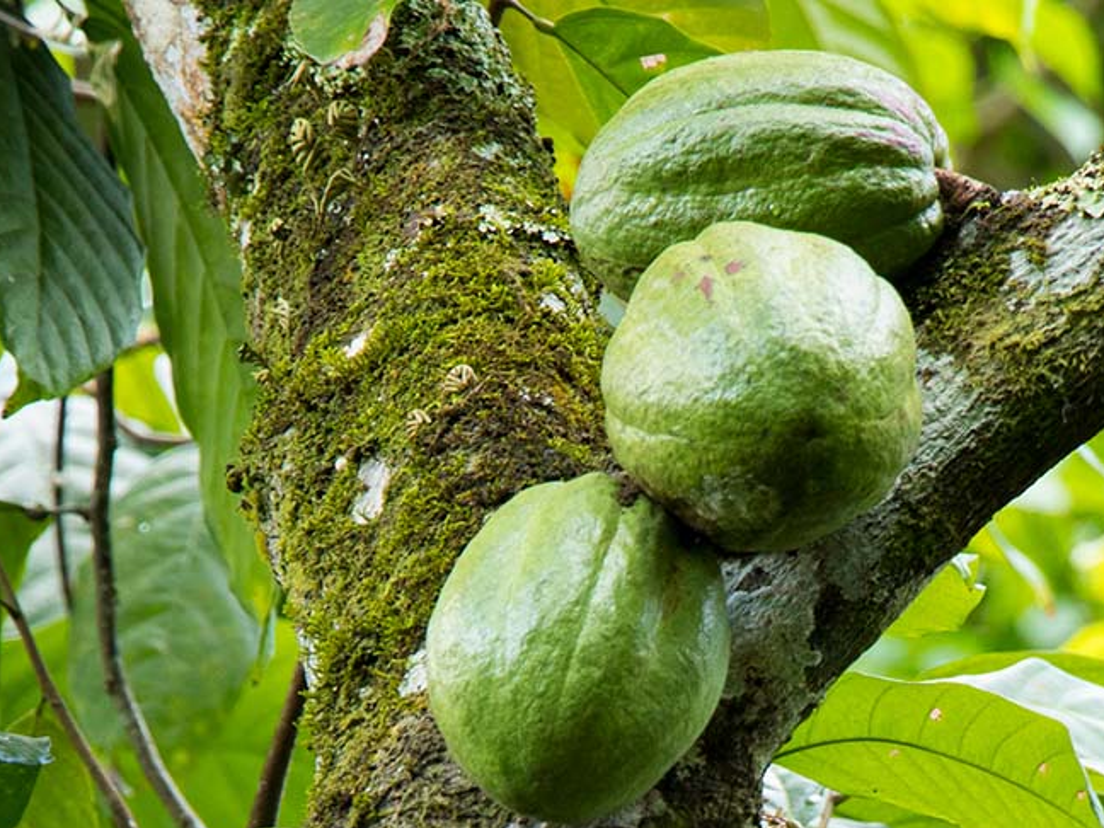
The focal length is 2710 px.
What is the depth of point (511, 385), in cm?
105.7
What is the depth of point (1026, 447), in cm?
104.1
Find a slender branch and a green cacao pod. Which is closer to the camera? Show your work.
Slender branch: pixel (113, 643), depth ≈ 152.2 cm
Green cacao pod: pixel (762, 162), depth ≈ 104.3 cm
Comparison: 104.3 < 152.2
Closer: green cacao pod
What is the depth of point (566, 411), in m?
1.061
